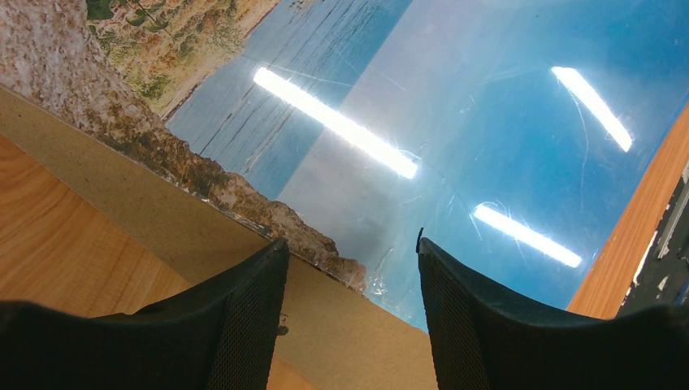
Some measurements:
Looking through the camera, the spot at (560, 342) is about 4.5 cm away.
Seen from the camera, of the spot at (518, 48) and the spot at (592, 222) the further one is the spot at (592, 222).
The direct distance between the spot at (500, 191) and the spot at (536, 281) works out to 6.6 cm.
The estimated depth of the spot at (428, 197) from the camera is 17.6 cm.
